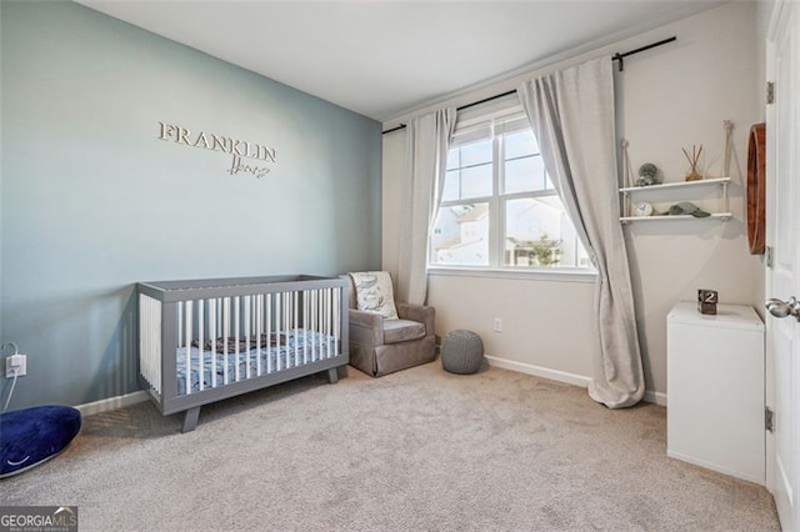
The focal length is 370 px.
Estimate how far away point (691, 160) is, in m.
2.297
